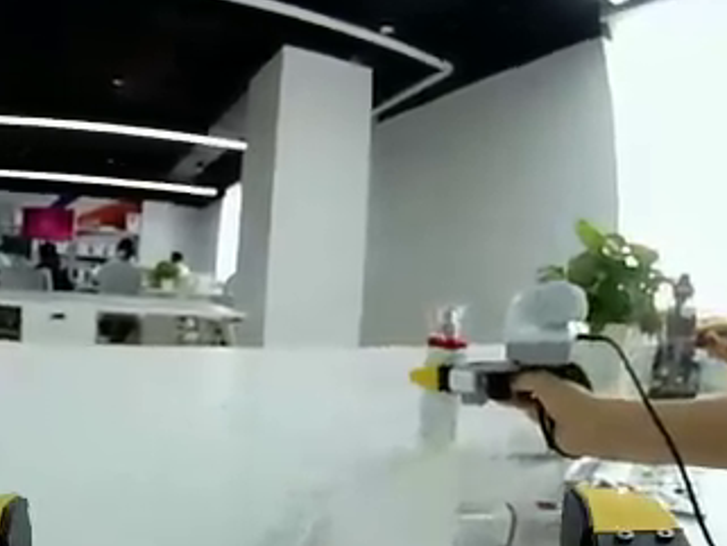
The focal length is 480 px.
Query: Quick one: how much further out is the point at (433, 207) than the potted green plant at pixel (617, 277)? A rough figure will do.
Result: 2.8 metres
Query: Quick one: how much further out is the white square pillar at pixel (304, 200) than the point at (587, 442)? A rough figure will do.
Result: 2.7 metres
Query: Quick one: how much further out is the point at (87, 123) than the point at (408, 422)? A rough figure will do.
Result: 3.4 metres
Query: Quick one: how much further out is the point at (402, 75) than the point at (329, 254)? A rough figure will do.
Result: 0.5 metres
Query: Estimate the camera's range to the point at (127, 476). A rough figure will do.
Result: 0.4 metres
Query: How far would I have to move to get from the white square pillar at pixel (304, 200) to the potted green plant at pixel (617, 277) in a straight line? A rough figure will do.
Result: 2.3 metres
